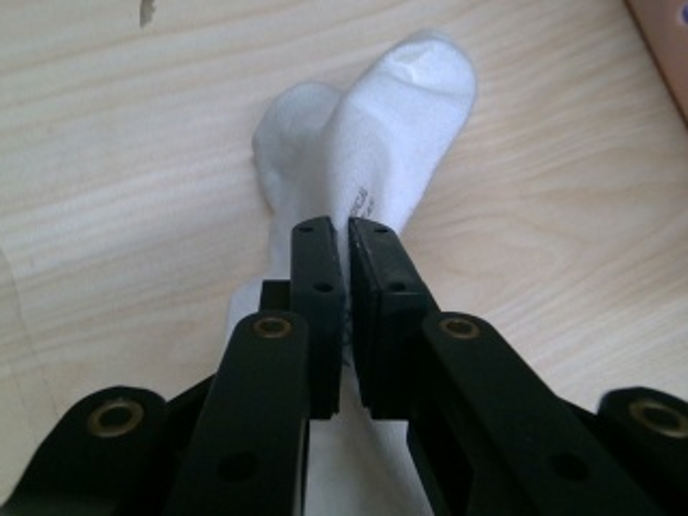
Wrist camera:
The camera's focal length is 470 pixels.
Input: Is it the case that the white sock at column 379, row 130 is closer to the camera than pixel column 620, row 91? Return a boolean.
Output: True
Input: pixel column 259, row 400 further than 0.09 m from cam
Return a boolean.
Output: False
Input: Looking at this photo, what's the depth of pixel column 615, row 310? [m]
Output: About 0.192 m from the camera.
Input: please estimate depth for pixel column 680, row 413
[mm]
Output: 64 mm.
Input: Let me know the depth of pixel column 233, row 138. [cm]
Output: Its depth is about 17.6 cm.
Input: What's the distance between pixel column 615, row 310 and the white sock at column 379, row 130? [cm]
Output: About 12.3 cm.
